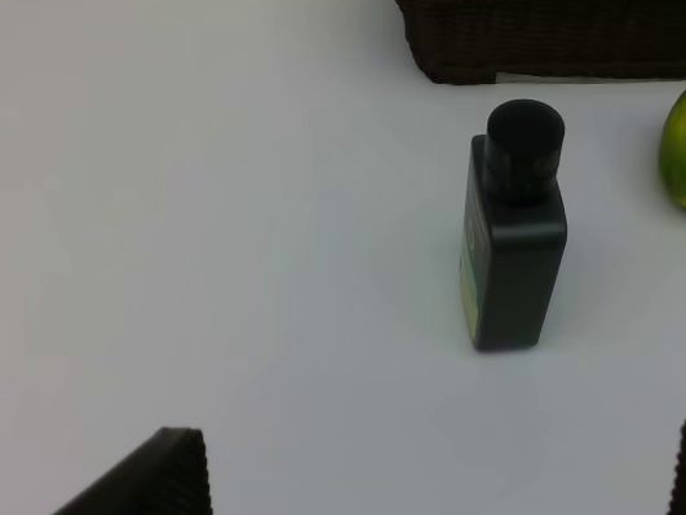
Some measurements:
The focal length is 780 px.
Does the TCP fall short of the dark brown basket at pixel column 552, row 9 after 19 cm along its heading?
Yes

Straight-line distance, gripper fingertips to the dark green pump bottle (cm)? Just the number.
22.0

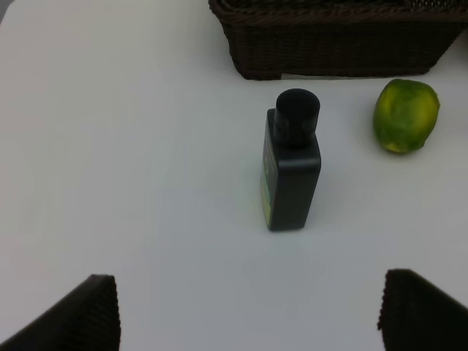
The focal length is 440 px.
Does the TCP fall short of the dark brown basket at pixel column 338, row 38 after 70 cm along its heading?
No

Straight-line distance, gripper fingertips to the dark green pump bottle (cm)? Just the number.
22.1

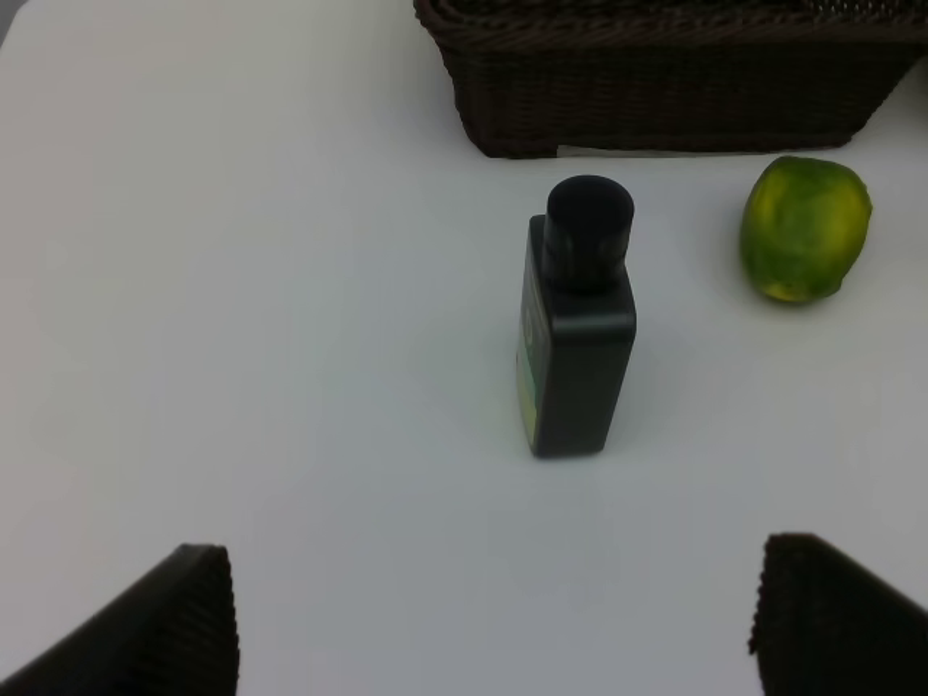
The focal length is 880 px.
Does the TCP fall short of the dark brown basket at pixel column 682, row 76 after 57 cm along its heading?
No

Straight-line distance, gripper fingertips to the green fruit (cm)? Just the number.
36.5

